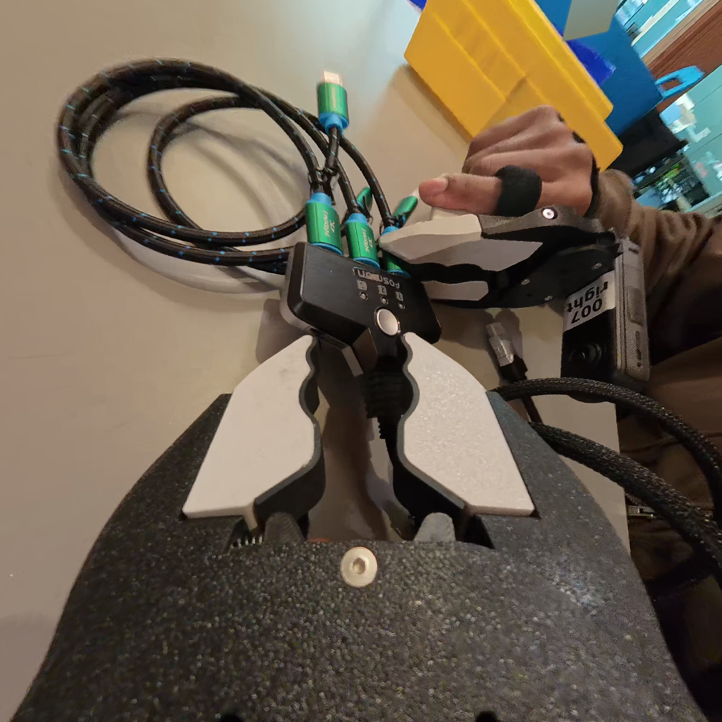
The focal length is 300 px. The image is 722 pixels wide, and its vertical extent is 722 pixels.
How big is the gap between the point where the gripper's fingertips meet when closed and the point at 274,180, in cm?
13.8

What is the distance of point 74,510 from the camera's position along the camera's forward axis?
10.2cm

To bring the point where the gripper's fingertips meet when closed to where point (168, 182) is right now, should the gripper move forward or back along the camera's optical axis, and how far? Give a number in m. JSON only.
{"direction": "forward", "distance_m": 0.019}

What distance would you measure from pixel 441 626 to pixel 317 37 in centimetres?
44.3

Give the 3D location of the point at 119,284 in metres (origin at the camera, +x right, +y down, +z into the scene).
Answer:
(-0.106, -0.034, 0.133)

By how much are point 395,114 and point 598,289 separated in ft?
0.909

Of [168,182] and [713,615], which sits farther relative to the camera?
[713,615]

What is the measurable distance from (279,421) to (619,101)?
102.9cm

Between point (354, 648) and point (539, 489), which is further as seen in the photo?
point (539, 489)

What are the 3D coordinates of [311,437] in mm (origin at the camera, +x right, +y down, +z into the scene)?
(-13, 20, 78)

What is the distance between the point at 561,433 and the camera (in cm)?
11.1

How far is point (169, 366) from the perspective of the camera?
132mm

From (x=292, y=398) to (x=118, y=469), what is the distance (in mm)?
77

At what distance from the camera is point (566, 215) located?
0.533 feet

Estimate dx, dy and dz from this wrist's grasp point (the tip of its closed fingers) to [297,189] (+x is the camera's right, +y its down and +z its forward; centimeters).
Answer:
(-4.3, -10.9, 6.6)

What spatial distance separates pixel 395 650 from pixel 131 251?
175 millimetres

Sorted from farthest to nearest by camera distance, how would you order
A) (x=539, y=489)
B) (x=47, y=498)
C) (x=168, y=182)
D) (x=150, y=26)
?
(x=150, y=26) > (x=168, y=182) > (x=47, y=498) > (x=539, y=489)

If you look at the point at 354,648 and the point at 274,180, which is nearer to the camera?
the point at 354,648

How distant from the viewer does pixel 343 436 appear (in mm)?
161

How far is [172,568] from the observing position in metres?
0.053

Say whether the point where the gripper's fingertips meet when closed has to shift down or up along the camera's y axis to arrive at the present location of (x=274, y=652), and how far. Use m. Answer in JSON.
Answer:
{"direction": "down", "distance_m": 0.049}

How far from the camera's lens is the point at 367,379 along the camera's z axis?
14.2 centimetres

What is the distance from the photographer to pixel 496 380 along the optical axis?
24.5cm

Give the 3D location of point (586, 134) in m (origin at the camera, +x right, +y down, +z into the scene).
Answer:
(0.261, -0.262, 0.350)

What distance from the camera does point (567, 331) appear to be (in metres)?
0.215

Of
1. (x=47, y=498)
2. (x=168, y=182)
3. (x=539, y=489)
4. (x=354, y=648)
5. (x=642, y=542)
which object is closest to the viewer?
(x=354, y=648)

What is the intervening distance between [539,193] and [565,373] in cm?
11.4
